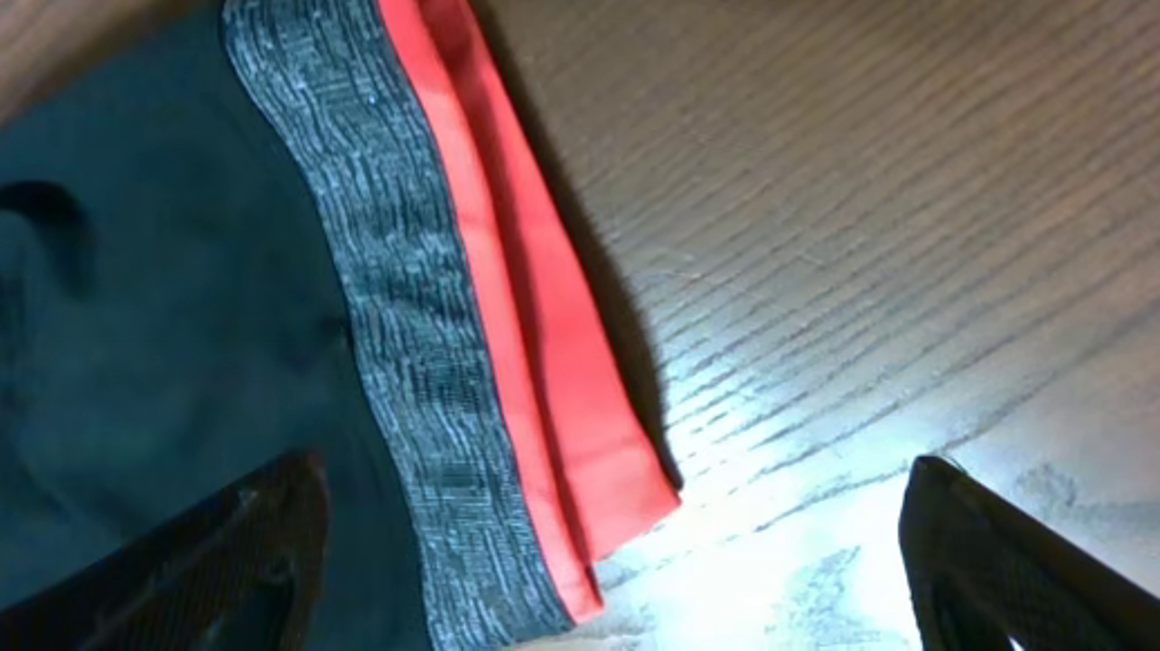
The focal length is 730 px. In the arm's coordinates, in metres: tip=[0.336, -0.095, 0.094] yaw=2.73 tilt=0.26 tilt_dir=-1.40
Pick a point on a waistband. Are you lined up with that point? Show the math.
Waistband: at (354, 271)
Where the gripper would land: (675, 294)
Gap right in the image ≈ -0.085 m
Gap up in the image ≈ 0.007 m
Image right, in the arm's axes = (cos(yaw), sin(yaw)) = (cos(2.73), sin(2.73)) = (-0.916, 0.400)
Image up, in the arm's axes = (-sin(yaw), cos(yaw)) = (-0.400, -0.916)
Move = gap right × image right + gap up × image up = -0.085 × (-0.916, 0.400) + 0.007 × (-0.400, -0.916) = (0.075, -0.040) m
New position = tip + move = (0.336, -0.095) + (0.075, -0.040) = (0.411, -0.135) m
Distance to move = √(0.075² + (-0.040)²) = 0.085 m
Lined up (within 0.02 m)? 0.085 ≥ 0.02, so no
